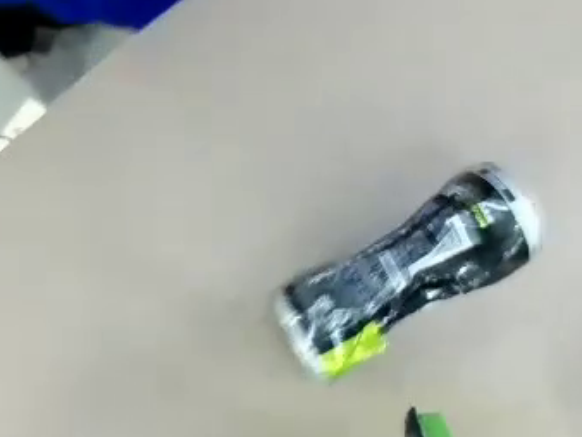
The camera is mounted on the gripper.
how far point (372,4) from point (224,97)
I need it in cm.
10.3

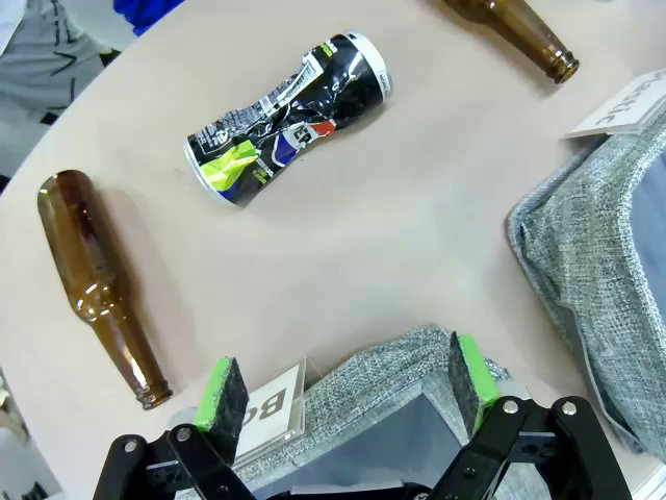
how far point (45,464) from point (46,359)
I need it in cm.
12.7

